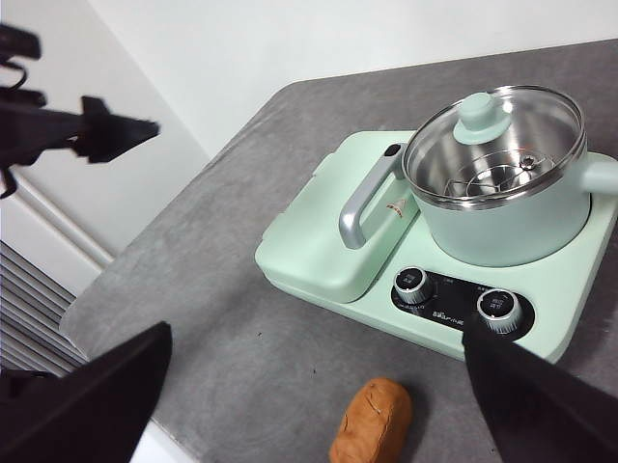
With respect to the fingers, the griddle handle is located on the right.
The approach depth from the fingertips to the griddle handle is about 33 centimeters.
